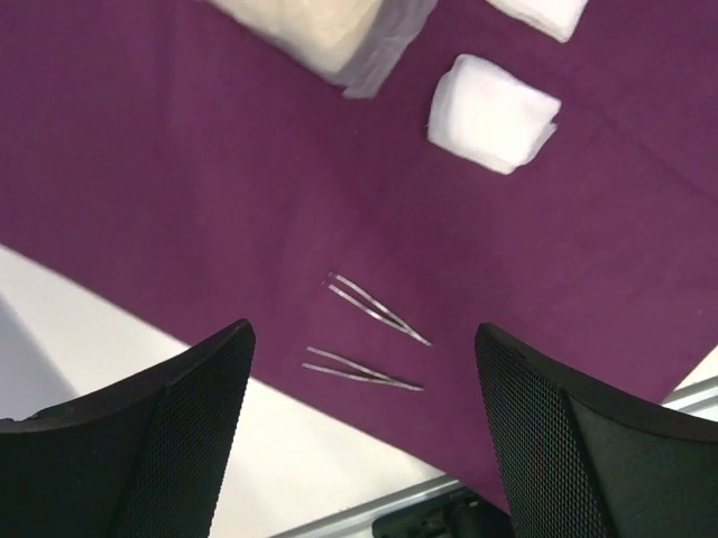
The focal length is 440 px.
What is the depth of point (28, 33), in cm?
26.6
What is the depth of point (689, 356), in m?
0.359
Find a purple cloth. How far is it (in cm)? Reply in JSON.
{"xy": [185, 173], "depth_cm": 29.7}
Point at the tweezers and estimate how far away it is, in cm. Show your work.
Location: (383, 314)
Endpoints: (328, 277), (431, 343)
Span in pixels = √((431 - 328)² + (343 - 277)²) = 122 px
Physical span ≈ 9.7 cm
Distance = focal length · physical span / span in pixels = 440 · 9.7 / 122 = 35.0 cm
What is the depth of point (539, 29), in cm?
27.4
